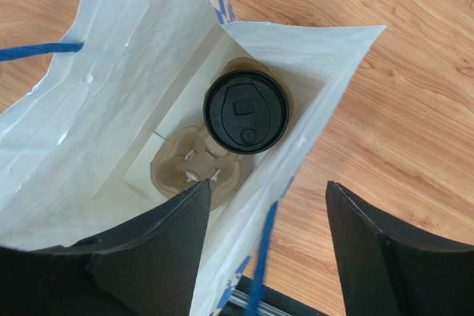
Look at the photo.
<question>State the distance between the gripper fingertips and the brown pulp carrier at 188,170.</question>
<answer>0.267 m</answer>
